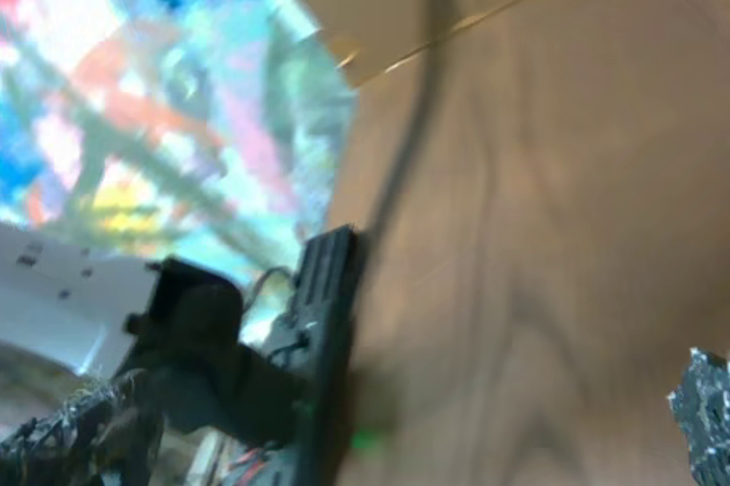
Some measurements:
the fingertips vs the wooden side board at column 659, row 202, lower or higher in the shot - Lower.
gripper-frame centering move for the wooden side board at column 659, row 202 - Right: 180 mm / down: 69 mm.
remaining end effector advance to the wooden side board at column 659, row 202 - 272 mm.
